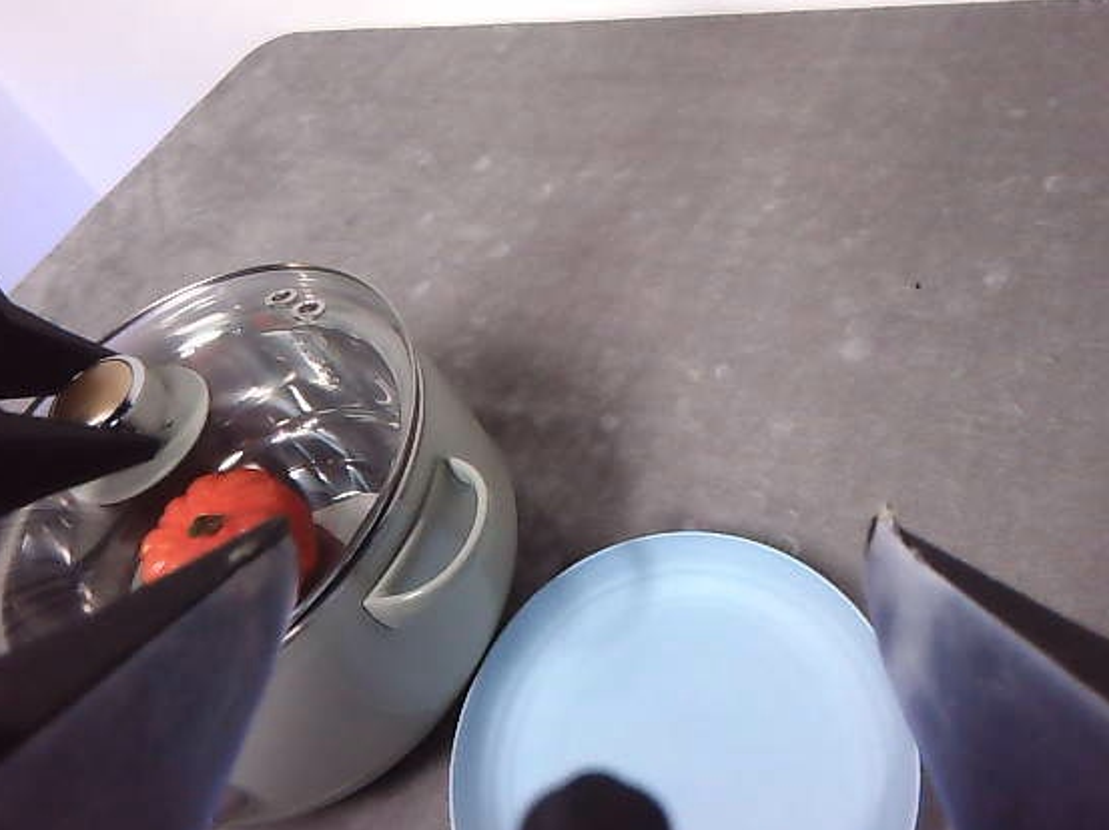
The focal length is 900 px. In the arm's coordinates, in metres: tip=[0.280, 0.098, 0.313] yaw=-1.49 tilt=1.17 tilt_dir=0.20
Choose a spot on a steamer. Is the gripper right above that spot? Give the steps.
Steamer: at (426, 570)
Spot straight below the gripper: below the image
Gap right in the image ~ -0.118 m
Gap up in the image ~ 0.130 m
Image right, in the arm's axes = (cos(yaw), sin(yaw)) = (cos(-1.49), sin(-1.49)) = (0.081, -0.997)
Image up, in the arm's axes = (-sin(yaw), cos(yaw)) = (0.997, 0.081)
Move = gap right * image right + gap up * image up = -0.118 * (0.081, -0.997) + 0.130 * (0.997, 0.081) = (0.120, 0.128) m
Target = tip + move = (0.280, 0.098) + (0.120, 0.128) = (0.400, 0.226) m
Length of the move = sqrt(0.120**2 + 0.128**2) = 0.175 m
Lined up (within 0.02 m)? 0.175 >= 0.02, so no
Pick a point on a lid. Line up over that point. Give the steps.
Lid: at (315, 369)
Spot straight below the gripper: below the image
Gap right in the image ~ -0.208 m
Gap up in the image ~ 0.279 m
Image right, in the arm's axes = (cos(yaw), sin(yaw)) = (cos(-1.49), sin(-1.49)) = (0.081, -0.997)
Image up, in the arm's axes = (-sin(yaw), cos(yaw)) = (0.997, 0.081)
Move = gap right * image right + gap up * image up = -0.208 * (0.081, -0.997) + 0.279 * (0.997, 0.081) = (0.261, 0.230) m
Target = tip + move = (0.280, 0.098) + (0.261, 0.230) = (0.541, 0.328) m
Length of the move = sqrt(0.261**2 + 0.230**2) = 0.348 m
Lined up already (within 0.02 m)? 0.348 >= 0.02, so no
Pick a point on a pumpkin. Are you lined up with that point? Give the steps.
Pumpkin: at (221, 518)
Spot straight below the gripper: below the image
Gap right in the image ~ -0.230 m
Gap up in the image ~ 0.178 m
Image right, in the arm's axes = (cos(yaw), sin(yaw)) = (cos(-1.49), sin(-1.49)) = (0.081, -0.997)
Image up, in the arm's axes = (-sin(yaw), cos(yaw)) = (0.997, 0.081)
Move = gap right * image right + gap up * image up = -0.230 * (0.081, -0.997) + 0.178 * (0.997, 0.081) = (0.159, 0.244) m
Target = tip + move = (0.280, 0.098) + (0.159, 0.244) = (0.439, 0.342) m
Length of the move = sqrt(0.159**2 + 0.244**2) = 0.291 m
Lined up (within 0.02 m)? 0.291 >= 0.02, so no
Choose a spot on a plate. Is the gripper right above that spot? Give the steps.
Plate: at (726, 688)
Spot straight below the gripper: below the image
Gap right in the image ~ -0.007 m
Gap up in the image ~ 0.111 m
Image right, in the arm's axes = (cos(yaw), sin(yaw)) = (cos(-1.49), sin(-1.49)) = (0.081, -0.997)
Image up, in the arm's axes = (-sin(yaw), cos(yaw)) = (0.997, 0.081)
Move = gap right * image right + gap up * image up = -0.007 * (0.081, -0.997) + 0.111 * (0.997, 0.081) = (0.110, 0.016) m
Target = tip + move = (0.280, 0.098) + (0.110, 0.016) = (0.390, 0.114) m
Length of the move = sqrt(0.110**2 + 0.016**2) = 0.111 m
Lined up (within 0.02 m)? 0.111 >= 0.02, so no
